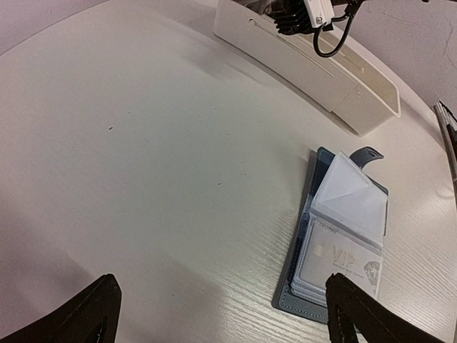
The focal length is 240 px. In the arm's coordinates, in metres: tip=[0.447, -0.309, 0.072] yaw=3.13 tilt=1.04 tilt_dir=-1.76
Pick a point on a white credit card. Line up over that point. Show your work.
White credit card: pixel (332, 253)
Going straight down, the gripper lands at: (193, 298)
Error right in the image ≈ 0.108 m
Error up in the image ≈ 0.030 m
Image right, in the arm's axes = (cos(yaw), sin(yaw)) = (cos(3.13), sin(3.13)) = (-1.000, 0.012)
Image up, in the arm's axes = (-sin(yaw), cos(yaw)) = (-0.012, -1.000)
Move = error right · image right + error up · image up = 0.108 · (-1.000, 0.012) + 0.030 · (-0.012, -1.000) = (-0.108, -0.029) m
Target = tip + move = (0.447, -0.309) + (-0.108, -0.029) = (0.339, -0.338) m
Length of the move = √((-0.108)² + (-0.029)²) = 0.112 m
Lined up already (within 0.02 m)? 0.112 ≥ 0.02, so no
